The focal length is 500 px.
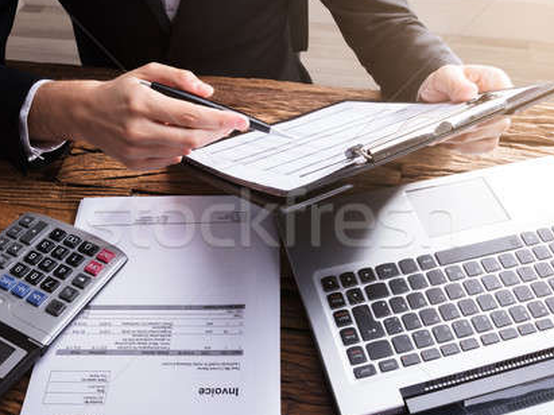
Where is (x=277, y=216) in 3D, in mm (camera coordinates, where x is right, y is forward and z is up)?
(0, 592, -11)

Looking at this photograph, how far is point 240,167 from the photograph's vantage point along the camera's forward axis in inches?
20.5

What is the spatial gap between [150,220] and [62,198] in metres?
0.12

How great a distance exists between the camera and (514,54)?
2.03 m

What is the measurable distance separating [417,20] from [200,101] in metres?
0.43

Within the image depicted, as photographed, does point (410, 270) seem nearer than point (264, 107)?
Yes

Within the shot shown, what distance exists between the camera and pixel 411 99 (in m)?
0.76

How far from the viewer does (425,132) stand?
0.48 metres

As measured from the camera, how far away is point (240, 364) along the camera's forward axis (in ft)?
1.61

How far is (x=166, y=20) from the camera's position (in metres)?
0.81

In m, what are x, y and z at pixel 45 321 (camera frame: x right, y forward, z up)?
(-0.23, 0.50, -0.12)

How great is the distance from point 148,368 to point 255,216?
0.22 meters

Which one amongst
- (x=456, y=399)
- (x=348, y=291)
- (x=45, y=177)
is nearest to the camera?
(x=456, y=399)

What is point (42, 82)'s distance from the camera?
67 centimetres

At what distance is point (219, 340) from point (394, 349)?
0.17 meters

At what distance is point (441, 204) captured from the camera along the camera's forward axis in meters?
0.59

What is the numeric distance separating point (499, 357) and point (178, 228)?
14.6 inches

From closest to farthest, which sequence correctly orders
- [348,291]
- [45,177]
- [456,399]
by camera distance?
[456,399], [348,291], [45,177]

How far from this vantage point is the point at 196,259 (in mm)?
573

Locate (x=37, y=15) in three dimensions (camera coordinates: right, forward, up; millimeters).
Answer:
(-1049, 2206, 839)

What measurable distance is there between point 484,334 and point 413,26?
0.53m

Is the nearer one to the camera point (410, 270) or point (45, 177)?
point (410, 270)
